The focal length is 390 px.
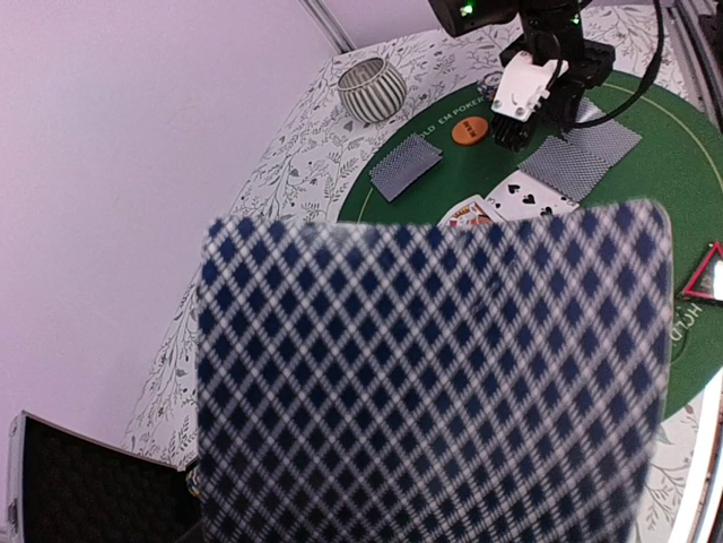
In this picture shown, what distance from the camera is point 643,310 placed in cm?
4.8

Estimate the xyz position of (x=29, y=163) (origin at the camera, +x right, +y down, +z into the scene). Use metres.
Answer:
(-0.461, -0.144, 0.390)

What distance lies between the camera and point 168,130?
558 mm

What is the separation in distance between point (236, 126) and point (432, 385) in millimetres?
712

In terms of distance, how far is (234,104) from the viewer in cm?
65.1

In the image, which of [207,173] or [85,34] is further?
[207,173]

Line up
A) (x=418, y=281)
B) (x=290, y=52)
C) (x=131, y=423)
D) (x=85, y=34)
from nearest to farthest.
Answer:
(x=418, y=281) → (x=85, y=34) → (x=131, y=423) → (x=290, y=52)

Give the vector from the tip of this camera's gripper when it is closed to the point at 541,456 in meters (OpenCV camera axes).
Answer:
(0.028, -0.022, -0.044)

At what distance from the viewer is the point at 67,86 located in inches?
16.17

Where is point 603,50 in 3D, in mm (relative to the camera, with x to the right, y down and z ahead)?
(226, -199, 267)

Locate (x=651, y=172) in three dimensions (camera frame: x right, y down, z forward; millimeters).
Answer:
(288, -92, 297)

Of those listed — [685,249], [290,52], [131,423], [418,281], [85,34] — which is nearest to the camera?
[418,281]

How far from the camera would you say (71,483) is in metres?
0.241

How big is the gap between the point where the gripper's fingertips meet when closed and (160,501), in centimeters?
37.9

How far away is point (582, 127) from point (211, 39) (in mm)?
621

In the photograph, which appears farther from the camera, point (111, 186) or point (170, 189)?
point (170, 189)

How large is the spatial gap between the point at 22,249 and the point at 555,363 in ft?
1.998

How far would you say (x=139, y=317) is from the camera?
555mm

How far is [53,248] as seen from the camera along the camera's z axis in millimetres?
435

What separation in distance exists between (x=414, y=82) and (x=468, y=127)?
185 mm

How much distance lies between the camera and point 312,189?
0.564m

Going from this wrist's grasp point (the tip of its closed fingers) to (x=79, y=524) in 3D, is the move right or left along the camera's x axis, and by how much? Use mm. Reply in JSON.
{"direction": "left", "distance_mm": 240}

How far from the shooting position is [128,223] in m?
0.527

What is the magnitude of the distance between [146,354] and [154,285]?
0.386 feet

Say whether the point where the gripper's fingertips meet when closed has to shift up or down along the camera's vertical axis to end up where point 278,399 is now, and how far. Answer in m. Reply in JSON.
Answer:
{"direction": "up", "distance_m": 0.034}

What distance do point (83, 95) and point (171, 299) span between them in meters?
0.364

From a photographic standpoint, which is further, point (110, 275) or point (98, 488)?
point (110, 275)
